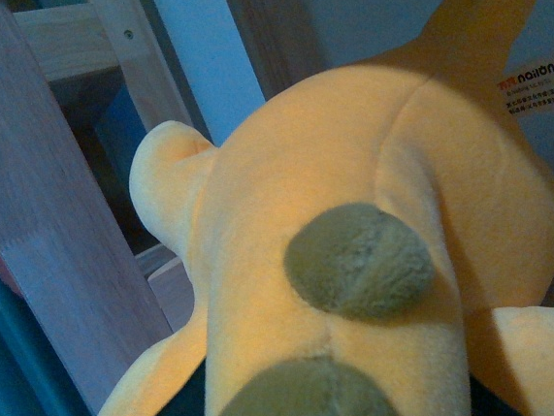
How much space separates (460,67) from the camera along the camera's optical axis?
0.384 ft

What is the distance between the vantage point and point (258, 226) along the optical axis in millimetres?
69

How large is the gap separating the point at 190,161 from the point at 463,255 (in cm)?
9.3

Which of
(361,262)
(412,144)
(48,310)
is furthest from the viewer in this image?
(48,310)

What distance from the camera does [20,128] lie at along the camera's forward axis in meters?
0.241

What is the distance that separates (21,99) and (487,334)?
0.275 metres

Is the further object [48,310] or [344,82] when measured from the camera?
[48,310]

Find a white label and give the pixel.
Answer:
[540,80]

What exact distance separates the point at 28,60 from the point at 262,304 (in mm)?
262

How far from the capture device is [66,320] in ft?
0.817

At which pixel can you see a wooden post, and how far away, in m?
(51, 223), 0.247 m

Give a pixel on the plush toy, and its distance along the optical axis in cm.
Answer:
(361, 175), 7.5 cm

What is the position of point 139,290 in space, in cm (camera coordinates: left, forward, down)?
(9.6, 26.9, 5.8)

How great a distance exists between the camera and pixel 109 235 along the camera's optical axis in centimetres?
26.3

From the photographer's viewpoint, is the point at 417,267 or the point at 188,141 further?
the point at 188,141

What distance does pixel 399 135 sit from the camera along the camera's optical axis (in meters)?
0.090

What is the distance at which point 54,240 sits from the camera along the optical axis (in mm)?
248

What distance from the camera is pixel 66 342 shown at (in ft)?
0.813

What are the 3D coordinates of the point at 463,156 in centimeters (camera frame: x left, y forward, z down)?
(-4.9, 10.0, -1.3)
